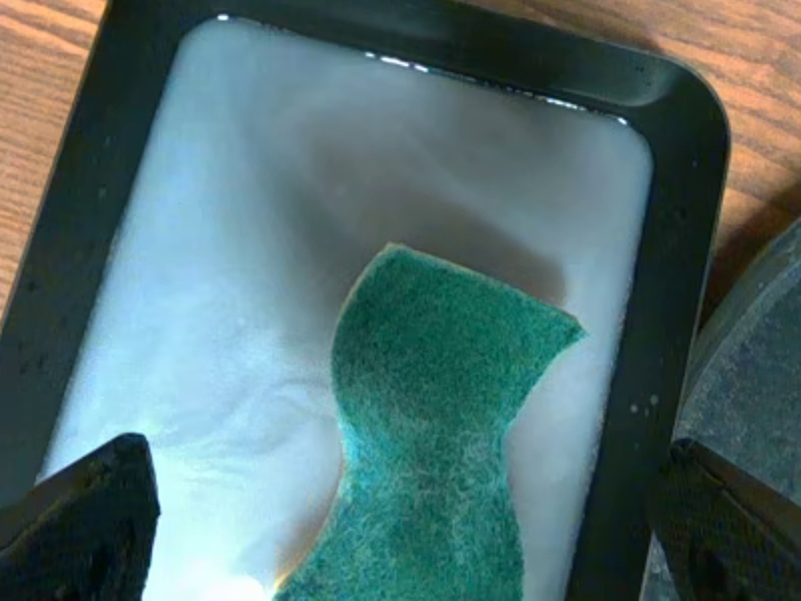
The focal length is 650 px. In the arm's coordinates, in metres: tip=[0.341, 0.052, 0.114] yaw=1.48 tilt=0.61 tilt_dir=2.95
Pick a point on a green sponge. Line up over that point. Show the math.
Green sponge: at (449, 341)
Where the gripper would land: (380, 407)
Error right in the image ≈ 0.020 m
Error up in the image ≈ 0.019 m
Image right, in the arm's axes = (cos(yaw), sin(yaw)) = (cos(1.48), sin(1.48)) = (0.091, 0.996)
Image up, in the arm's axes = (-sin(yaw), cos(yaw)) = (-0.996, 0.091)
Move = error right × image right + error up × image up = 0.020 × (0.091, 0.996) + 0.019 × (-0.996, 0.091) = (-0.017, 0.022) m
New position = tip + move = (0.341, 0.052) + (-0.017, 0.022) = (0.324, 0.074) m
Distance to move = √((-0.017)² + 0.022²) = 0.028 m
Lined up to begin with (within 0.02 m)? 0.028 ≥ 0.02, so no
